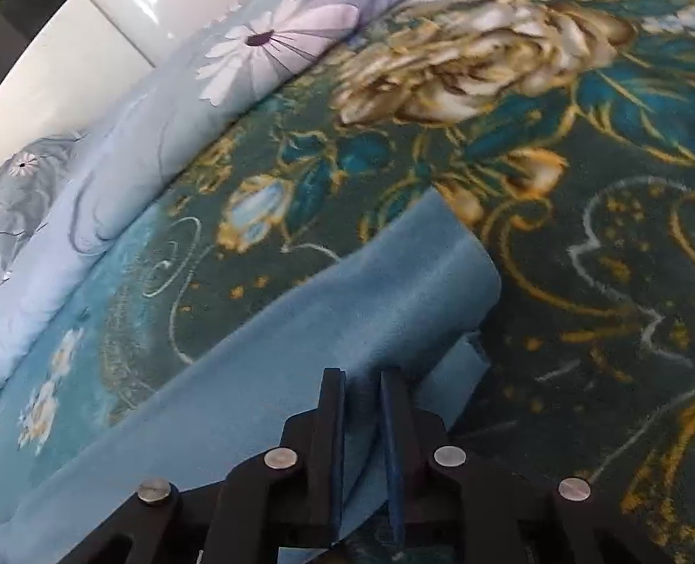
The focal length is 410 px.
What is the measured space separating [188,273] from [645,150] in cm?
30.3

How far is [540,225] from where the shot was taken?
150 mm

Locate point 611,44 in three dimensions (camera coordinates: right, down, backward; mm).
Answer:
(162, -147, -179)

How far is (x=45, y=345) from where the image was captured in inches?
18.67

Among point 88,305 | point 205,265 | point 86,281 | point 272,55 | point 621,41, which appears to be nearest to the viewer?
point 621,41

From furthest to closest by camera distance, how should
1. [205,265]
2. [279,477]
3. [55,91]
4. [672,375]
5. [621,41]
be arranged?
[55,91]
[205,265]
[621,41]
[672,375]
[279,477]

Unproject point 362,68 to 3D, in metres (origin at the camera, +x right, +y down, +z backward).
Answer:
(0.013, -0.188, -0.323)

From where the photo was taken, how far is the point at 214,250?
0.956 ft

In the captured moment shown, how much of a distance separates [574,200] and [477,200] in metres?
0.045

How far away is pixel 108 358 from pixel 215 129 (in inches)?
10.25

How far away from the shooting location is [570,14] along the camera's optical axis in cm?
21.6

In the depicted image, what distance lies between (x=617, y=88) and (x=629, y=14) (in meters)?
0.102

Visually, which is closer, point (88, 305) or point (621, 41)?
point (621, 41)

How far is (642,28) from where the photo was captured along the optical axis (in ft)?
0.563

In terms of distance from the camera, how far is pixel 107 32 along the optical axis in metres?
1.213

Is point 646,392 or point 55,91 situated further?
point 55,91

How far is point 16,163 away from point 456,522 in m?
1.615

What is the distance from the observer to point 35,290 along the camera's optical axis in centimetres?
48.0

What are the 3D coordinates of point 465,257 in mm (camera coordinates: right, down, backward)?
(42, -9, -142)

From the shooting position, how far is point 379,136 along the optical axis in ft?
0.814

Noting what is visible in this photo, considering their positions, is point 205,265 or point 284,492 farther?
point 205,265

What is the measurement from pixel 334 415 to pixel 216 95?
1.301ft

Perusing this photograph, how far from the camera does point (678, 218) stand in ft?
0.373
